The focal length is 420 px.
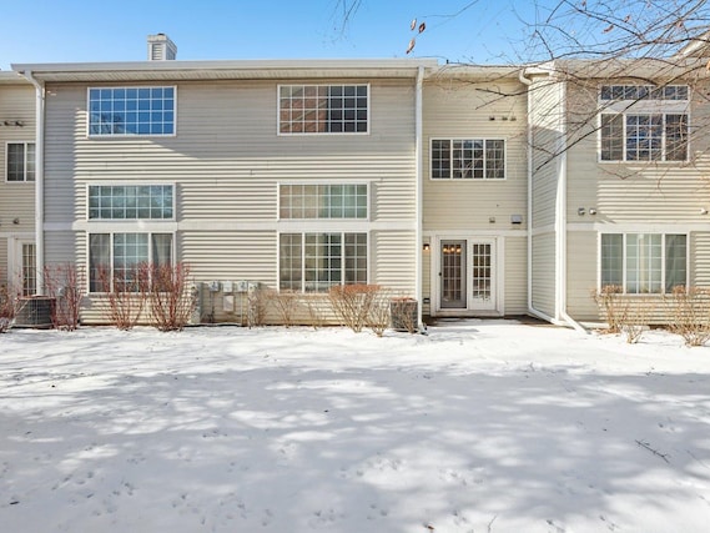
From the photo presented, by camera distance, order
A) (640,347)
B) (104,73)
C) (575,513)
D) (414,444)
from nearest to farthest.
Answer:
(575,513)
(414,444)
(640,347)
(104,73)

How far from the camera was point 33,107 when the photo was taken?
11132 mm

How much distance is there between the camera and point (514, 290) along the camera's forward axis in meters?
11.0

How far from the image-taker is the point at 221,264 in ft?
31.7

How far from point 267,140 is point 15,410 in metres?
7.11

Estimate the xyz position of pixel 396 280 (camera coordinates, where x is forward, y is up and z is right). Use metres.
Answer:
(9.46, -0.31, 0.93)

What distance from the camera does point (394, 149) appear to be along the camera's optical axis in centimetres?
949

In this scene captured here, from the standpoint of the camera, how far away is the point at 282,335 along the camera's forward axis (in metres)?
8.48

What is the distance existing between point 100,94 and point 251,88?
3.52 meters

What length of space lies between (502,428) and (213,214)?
7.91 m

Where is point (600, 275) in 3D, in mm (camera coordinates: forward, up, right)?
(9397, -196, 5513)

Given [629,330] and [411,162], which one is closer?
[629,330]

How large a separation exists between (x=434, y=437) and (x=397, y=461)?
21.5 inches

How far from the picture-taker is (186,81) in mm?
9642

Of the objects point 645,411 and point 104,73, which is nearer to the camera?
point 645,411

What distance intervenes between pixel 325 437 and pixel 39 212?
9.55 m

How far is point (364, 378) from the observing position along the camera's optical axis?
5.34 metres

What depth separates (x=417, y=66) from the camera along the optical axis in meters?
8.94

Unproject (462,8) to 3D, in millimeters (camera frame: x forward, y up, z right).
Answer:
(3137, 1931, 802)

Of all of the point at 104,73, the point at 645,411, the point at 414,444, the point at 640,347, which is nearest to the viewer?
the point at 414,444

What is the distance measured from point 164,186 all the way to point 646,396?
384 inches

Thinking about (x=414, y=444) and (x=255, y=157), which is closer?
(x=414, y=444)

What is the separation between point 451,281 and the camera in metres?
11.1
